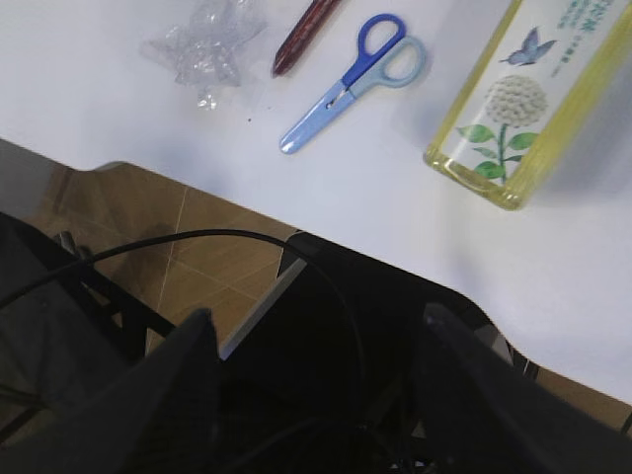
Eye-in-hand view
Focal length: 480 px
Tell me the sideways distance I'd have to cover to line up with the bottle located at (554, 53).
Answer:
right by 0.117m
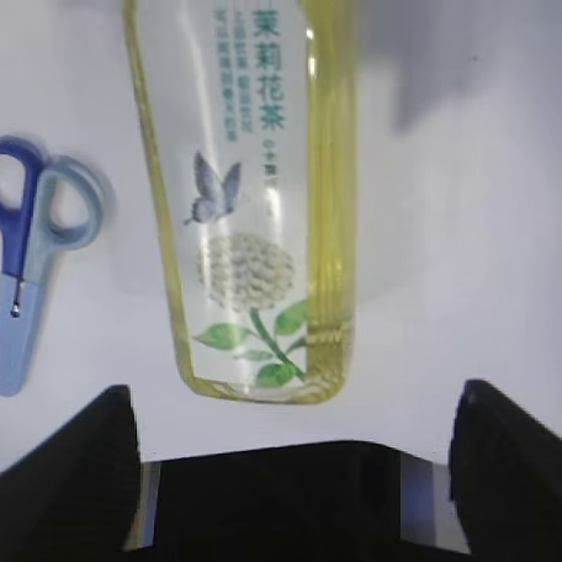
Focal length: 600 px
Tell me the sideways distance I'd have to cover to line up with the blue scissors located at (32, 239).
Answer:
left by 0.101m
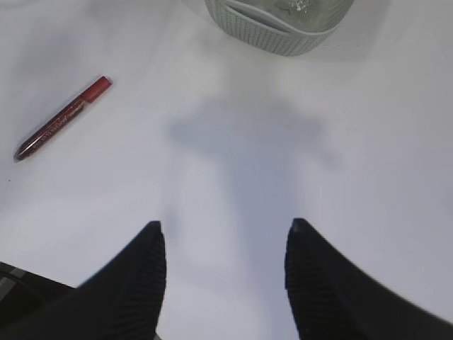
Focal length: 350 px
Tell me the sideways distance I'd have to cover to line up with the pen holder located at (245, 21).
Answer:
right by 0.026m
